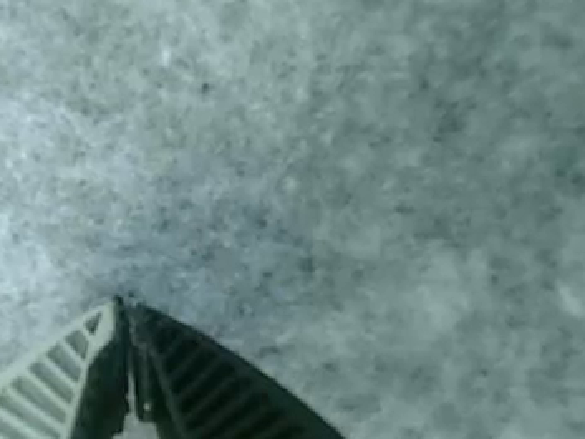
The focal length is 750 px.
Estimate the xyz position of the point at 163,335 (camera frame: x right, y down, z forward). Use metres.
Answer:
(-0.021, 0.019, 0.123)

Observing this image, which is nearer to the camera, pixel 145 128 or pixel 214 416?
pixel 214 416

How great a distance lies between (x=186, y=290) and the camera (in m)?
0.154

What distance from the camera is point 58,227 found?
0.480 ft

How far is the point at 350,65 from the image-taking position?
0.142 meters

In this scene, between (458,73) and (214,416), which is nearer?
(214,416)

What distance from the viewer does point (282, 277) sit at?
0.156 meters

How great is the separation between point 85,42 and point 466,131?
0.074 m

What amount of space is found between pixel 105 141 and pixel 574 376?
0.113 meters

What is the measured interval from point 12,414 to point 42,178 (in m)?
0.058

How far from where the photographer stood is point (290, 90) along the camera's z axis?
5.62 inches

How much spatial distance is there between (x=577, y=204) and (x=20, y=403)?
11.4 centimetres

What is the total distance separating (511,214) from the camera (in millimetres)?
158

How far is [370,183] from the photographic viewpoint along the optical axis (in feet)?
0.497

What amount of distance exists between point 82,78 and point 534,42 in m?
0.083

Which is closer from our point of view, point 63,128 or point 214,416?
point 214,416

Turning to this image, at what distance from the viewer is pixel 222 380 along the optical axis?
10.8 centimetres

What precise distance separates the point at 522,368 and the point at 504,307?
16 millimetres

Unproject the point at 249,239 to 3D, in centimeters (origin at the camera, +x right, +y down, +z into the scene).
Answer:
(-0.9, 0.4, 15.2)

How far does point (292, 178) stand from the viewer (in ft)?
0.489

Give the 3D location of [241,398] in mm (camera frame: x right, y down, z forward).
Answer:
(-7, 25, 104)
